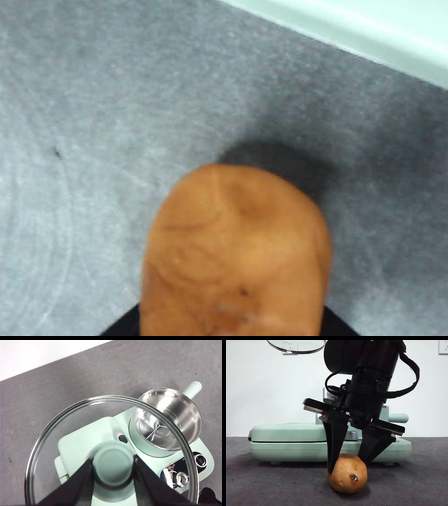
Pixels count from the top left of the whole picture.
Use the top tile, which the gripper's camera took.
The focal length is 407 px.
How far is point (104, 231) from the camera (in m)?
0.148
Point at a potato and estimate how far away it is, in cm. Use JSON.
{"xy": [232, 286], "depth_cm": 8.9}
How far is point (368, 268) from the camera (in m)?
0.128
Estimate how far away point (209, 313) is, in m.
0.089
